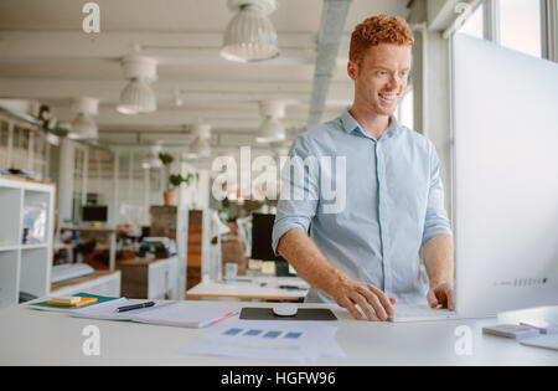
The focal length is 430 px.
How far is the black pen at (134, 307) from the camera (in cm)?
122.0
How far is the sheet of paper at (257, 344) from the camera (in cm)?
86.1
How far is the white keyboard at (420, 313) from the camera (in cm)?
114.8
